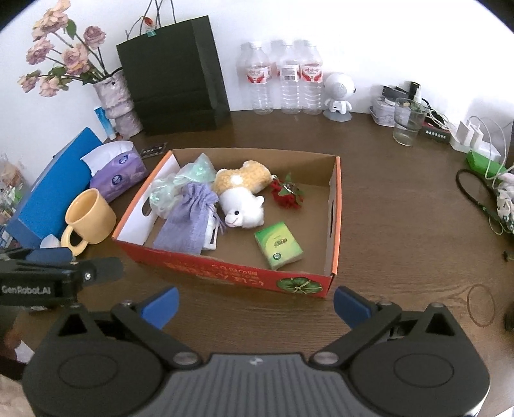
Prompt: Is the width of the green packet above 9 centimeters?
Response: No.

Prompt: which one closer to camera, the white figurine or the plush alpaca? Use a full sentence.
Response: Looking at the white figurine and the plush alpaca, what sits nearer the lens is the plush alpaca.

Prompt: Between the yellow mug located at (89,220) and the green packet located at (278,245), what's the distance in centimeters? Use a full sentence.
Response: The vector from the yellow mug to the green packet has a length of 35.8 centimeters.

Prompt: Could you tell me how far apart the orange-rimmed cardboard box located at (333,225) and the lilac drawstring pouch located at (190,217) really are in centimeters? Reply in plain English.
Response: Straight-line distance, the orange-rimmed cardboard box to the lilac drawstring pouch: 21.5 centimeters.

